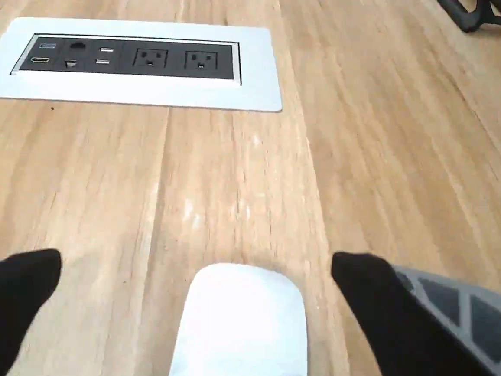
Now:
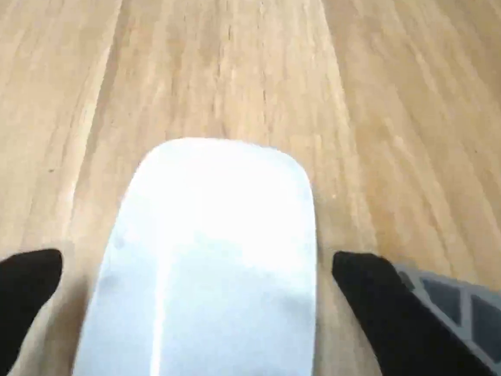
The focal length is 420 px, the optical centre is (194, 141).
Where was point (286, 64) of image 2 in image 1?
[284, 204]
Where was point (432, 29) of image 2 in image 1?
[389, 176]
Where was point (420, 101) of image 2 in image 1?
[377, 235]
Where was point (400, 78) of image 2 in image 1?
[364, 217]
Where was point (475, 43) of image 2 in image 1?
[420, 187]
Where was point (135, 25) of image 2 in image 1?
[174, 166]
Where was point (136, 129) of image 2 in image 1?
[181, 252]
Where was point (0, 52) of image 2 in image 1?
[74, 183]
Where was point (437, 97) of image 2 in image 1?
[390, 232]
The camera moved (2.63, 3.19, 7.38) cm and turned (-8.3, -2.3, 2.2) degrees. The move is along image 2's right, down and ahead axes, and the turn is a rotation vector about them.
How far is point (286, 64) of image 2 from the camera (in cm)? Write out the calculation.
In image 1: (284, 204)
Lens distortion: small
Without the rotation = (284, 204) rotated by (8.3, 2.3, -2.2) degrees = (302, 139)
Shift in y = 139 − 64 = 75 px
Pixels from centre = 139 − 141 = -2 px
Depth = (focal length × move down − pixels from centre × move ahead) / shift = (420 × 3.19 − (-2) × 7.38) / 75 = (1339.8 − (-14.76)) / 75 = 1354.56 / 75 = 18.1 cm
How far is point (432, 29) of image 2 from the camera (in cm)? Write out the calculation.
In image 1: (389, 176)
Lens distortion: too large to triangulate
Depth ≈ 19.0 cm
